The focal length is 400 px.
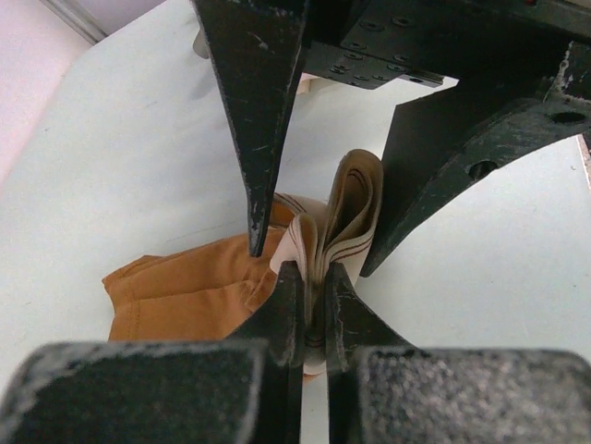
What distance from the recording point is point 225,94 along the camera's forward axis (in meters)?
0.106

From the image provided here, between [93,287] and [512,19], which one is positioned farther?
[93,287]

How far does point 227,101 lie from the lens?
109 millimetres

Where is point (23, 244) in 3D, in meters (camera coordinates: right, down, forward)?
(-0.311, 0.026, 0.476)

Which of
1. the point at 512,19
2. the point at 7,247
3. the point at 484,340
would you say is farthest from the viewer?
the point at 7,247

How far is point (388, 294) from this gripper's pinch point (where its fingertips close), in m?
0.065

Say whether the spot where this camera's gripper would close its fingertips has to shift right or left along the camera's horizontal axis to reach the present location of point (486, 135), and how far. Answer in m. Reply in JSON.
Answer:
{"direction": "right", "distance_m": 0.040}

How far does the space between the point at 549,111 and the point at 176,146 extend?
1.159 feet

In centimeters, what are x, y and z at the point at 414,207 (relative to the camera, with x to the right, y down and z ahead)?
(4.1, -0.5, 13.4)

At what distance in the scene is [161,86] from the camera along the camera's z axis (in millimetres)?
480

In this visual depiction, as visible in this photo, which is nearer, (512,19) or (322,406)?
(512,19)

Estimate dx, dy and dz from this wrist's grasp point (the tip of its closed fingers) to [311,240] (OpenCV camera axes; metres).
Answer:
(-0.004, -0.013, -0.011)

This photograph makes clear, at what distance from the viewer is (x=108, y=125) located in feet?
1.668

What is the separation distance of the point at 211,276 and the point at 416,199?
0.518 feet

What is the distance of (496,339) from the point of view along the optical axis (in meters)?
0.161

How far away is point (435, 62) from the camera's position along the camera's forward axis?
0.356 ft

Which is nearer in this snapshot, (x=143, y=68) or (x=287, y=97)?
(x=287, y=97)

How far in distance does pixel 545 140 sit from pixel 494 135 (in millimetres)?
13

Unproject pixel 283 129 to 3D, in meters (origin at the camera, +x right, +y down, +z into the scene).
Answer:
(-0.003, -0.027, 0.117)

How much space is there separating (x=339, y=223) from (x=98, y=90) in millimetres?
568

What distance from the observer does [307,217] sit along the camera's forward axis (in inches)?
5.57

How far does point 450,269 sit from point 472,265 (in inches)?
0.41

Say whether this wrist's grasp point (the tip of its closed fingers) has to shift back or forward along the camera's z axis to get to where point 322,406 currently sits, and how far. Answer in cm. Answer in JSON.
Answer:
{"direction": "forward", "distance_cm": 4.0}

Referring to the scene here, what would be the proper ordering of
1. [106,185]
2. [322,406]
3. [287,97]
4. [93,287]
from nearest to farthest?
[287,97] < [322,406] < [93,287] < [106,185]

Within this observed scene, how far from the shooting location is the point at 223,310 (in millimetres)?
237

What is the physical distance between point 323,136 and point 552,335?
18.8cm

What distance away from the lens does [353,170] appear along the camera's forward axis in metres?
0.157
